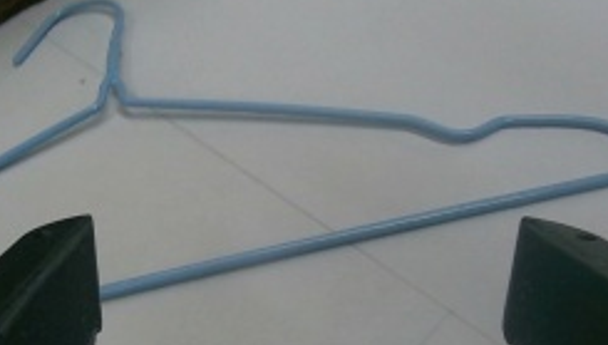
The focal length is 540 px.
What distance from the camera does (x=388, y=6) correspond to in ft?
0.961

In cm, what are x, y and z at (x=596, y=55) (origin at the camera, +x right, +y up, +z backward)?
(13.0, 5.1, -25.9)

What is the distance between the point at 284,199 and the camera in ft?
0.684

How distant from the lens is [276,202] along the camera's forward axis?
8.19 inches

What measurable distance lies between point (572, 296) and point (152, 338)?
13.0 cm

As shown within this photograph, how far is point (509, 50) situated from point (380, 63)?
0.059m

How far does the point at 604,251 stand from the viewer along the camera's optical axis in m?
0.085

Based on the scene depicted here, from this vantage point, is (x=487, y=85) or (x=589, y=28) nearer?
(x=487, y=85)

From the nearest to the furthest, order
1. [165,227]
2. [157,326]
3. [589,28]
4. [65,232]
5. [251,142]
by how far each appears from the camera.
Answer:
[65,232], [157,326], [165,227], [251,142], [589,28]

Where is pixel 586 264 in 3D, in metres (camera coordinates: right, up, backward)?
(0.041, -0.014, -0.082)

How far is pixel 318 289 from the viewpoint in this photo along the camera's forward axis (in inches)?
7.16

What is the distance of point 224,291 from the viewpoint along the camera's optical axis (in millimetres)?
182

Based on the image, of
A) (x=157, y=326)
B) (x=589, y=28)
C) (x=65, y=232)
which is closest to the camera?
(x=65, y=232)

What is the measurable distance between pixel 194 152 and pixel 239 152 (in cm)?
1.9

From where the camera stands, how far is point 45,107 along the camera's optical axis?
250 millimetres

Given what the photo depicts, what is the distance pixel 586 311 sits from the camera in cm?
8.1

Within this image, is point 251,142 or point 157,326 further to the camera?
point 251,142

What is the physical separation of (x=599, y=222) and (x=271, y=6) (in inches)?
7.48

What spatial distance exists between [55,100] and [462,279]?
199 millimetres

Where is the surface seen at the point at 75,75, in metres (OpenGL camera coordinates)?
(-0.115, 0.048, -0.265)

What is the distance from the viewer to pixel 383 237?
0.196m

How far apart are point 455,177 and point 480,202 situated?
1.5 centimetres
